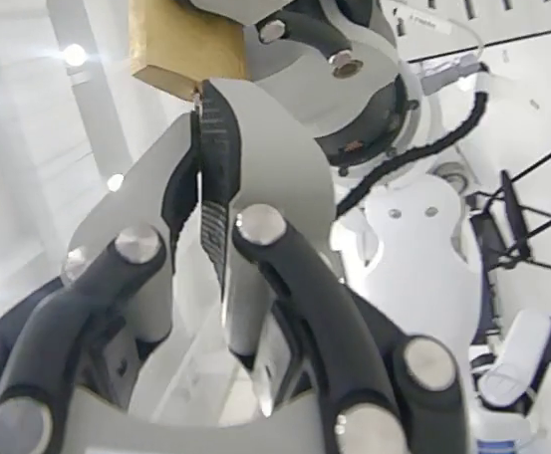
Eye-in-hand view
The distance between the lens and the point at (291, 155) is 0.11 m.
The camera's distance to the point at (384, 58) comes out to 0.21 m.
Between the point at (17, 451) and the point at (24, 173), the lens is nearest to the point at (17, 451).
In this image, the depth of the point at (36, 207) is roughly 3.93 m.
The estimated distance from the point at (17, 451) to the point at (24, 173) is 4.27 m.
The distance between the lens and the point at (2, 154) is 3.71 m.
